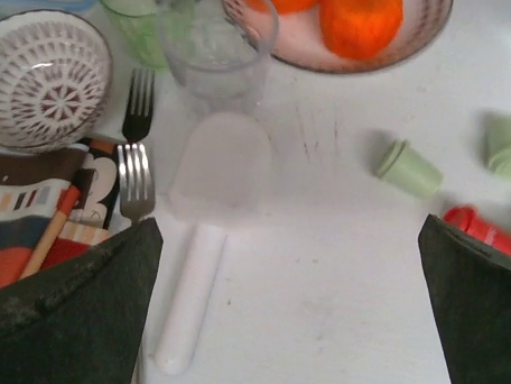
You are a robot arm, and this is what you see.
Prompt: If this photo were printed across a two-page spread, which page would the cup be on, right or left?
a: right
b: left
Response: a

Prompt: If this photo were rotated a quarter turn clockwise, which part would the cup end up in, top or bottom?
a: bottom
b: top
Response: a

